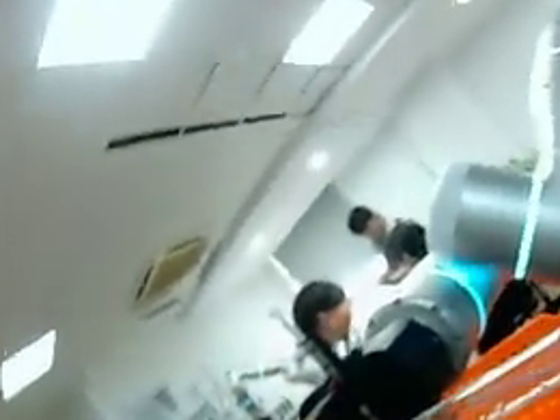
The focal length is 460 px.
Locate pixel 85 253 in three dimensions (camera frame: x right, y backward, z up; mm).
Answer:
(-1428, -3122, -245)

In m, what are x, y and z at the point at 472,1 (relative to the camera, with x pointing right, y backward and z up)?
(1.783, -4.021, 2.222)

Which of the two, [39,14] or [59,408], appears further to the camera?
[59,408]

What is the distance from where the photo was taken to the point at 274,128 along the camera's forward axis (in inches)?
155.47

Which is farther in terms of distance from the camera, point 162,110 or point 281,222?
point 281,222

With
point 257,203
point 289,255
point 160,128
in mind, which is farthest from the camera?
point 289,255

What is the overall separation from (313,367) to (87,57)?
241.3 cm

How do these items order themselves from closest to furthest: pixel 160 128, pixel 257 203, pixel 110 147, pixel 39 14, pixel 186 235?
pixel 39 14
pixel 110 147
pixel 160 128
pixel 186 235
pixel 257 203

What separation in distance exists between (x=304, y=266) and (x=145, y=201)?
349.1 centimetres

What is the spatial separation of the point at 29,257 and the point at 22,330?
85.1 cm

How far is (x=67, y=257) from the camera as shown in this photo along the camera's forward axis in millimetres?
2980

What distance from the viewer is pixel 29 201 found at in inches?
89.99

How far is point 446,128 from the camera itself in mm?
4913

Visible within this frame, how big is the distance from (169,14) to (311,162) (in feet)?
9.936

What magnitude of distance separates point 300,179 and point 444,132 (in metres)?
1.720

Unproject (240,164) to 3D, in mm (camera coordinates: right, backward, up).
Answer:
(-352, -3995, 400)

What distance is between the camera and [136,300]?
14.554 feet

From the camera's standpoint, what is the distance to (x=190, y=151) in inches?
127.79

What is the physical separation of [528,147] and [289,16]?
313.3 centimetres

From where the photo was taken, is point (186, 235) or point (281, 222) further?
point (281, 222)

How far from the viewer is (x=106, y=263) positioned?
11.389 ft

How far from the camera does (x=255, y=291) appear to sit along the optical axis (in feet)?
21.300

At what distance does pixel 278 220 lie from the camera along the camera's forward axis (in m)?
5.795
